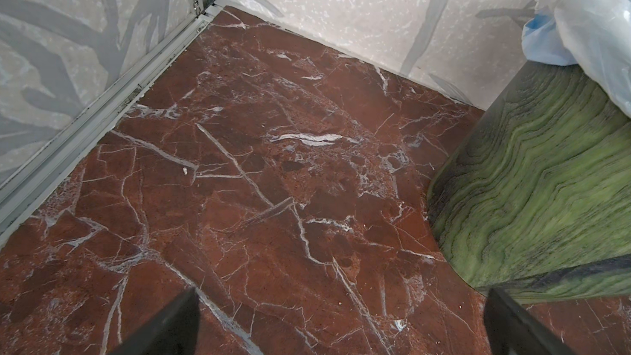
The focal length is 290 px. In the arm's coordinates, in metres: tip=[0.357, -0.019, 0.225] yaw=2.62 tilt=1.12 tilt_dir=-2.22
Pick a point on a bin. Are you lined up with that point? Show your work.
Bin: at (553, 199)
Where the gripper would land if lowered vertically: (276, 352)
Gap right in the picture ≈ 0.177 m
Gap up in the picture ≈ 0.080 m
Picture right, in the arm's axes = (cos(yaw), sin(yaw)) = (cos(2.62), sin(2.62)) = (-0.867, 0.498)
Picture up, in the arm's axes = (-sin(yaw), cos(yaw)) = (-0.498, -0.867)
Move = gap right × picture right + gap up × picture up = 0.177 × (-0.867, 0.498) + 0.080 × (-0.498, -0.867) = (-0.193, 0.019) m
Goal = tip + move = (0.357, -0.019) + (-0.193, 0.019) = (0.164, 0.000) m
Distance to move = √((-0.193)² + 0.019²) = 0.194 m
Lined up (within 0.02 m)? 0.194 ≥ 0.02, so no
